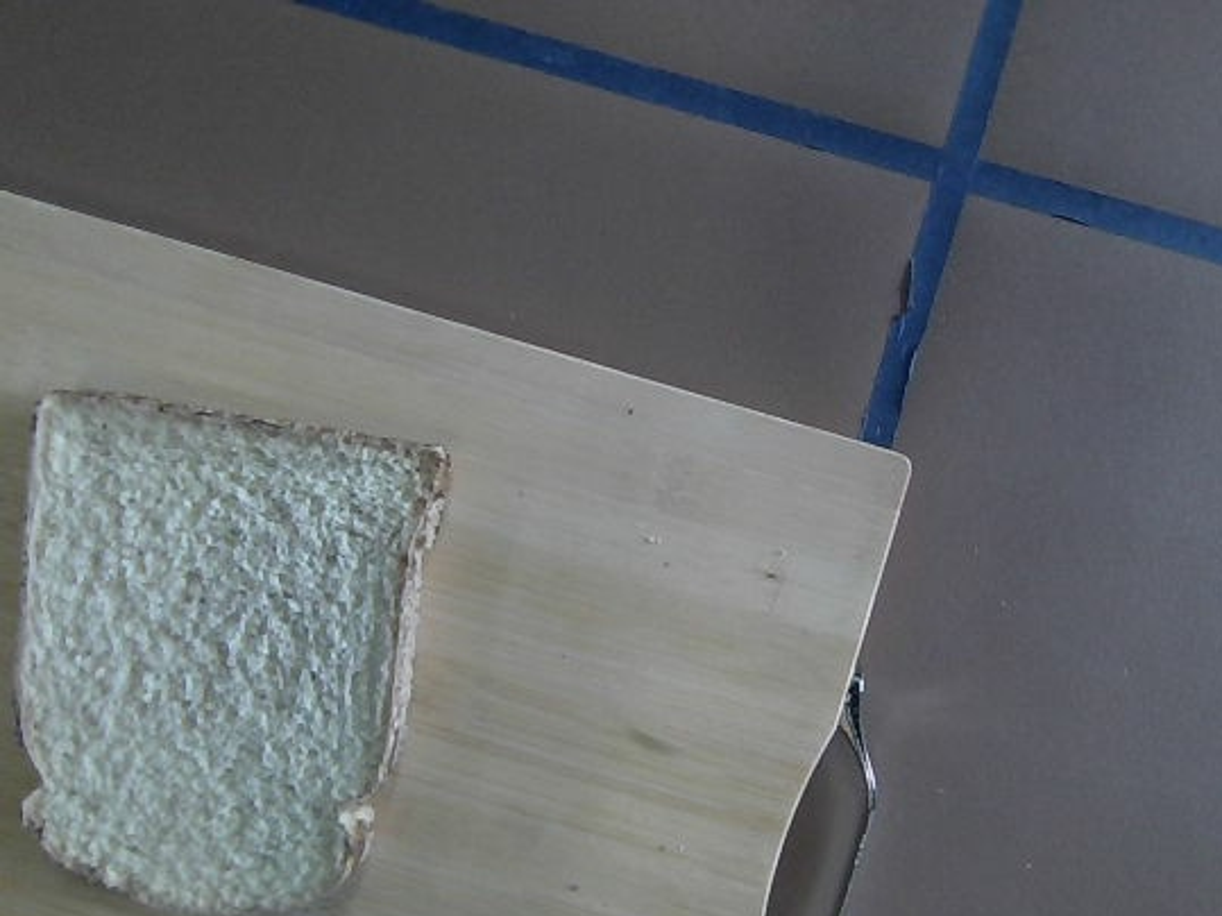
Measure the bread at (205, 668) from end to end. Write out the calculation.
Real span ~ 13.8 cm
Endpoints: (166, 907), (246, 417)
Span in the image = sqrt((246 - 166)**2 + (907 - 417)**2) = 496 px
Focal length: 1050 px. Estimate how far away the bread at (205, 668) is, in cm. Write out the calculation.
Distance = focal length * real span / span in the image = 1050 * 13.8 / 496 = 29.2 cm
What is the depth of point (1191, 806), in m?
0.316
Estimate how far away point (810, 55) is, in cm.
30.8
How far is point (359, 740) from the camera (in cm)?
29.2
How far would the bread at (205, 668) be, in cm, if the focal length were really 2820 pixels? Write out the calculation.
Distance = focal length * real span / span in the image = 2820 * 13.8 / 496 = 78.5 cm
